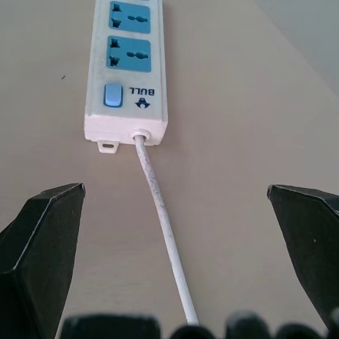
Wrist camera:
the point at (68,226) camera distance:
9 centimetres
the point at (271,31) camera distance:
39 centimetres
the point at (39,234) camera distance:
7 centimetres
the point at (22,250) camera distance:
6 centimetres
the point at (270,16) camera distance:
41 centimetres
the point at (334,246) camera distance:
7 centimetres
